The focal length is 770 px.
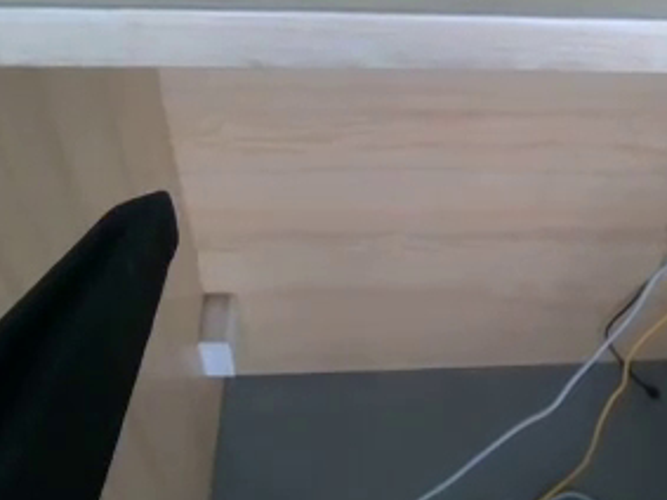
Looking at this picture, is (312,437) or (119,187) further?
(312,437)

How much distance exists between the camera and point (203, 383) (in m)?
1.049

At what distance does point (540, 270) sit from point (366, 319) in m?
0.259

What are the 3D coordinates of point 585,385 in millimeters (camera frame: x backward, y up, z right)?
(-1174, -215, 394)

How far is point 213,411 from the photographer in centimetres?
109.3

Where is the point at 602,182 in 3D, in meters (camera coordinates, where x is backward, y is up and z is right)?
(-0.924, 0.081, 0.331)

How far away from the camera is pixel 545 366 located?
119.6cm

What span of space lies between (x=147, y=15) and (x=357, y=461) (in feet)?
3.208

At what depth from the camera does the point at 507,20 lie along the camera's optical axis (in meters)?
0.206

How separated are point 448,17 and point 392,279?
2.807 ft

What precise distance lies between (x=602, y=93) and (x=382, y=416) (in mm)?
578

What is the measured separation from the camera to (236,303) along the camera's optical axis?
1076mm

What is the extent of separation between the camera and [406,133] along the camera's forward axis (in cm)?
86.3

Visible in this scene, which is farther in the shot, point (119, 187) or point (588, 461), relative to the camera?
point (588, 461)

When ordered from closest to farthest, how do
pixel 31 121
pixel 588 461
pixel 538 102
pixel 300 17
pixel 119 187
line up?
pixel 300 17
pixel 31 121
pixel 119 187
pixel 538 102
pixel 588 461

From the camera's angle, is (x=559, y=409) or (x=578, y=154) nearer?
(x=578, y=154)

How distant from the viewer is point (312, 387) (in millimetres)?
1181

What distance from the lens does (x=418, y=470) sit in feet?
3.615

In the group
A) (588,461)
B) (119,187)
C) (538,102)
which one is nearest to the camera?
(119,187)

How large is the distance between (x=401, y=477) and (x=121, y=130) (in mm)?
660

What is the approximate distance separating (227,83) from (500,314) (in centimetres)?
53.8

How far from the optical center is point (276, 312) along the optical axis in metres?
1.099

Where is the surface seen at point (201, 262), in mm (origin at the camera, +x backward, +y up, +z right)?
(-1009, -18, -166)
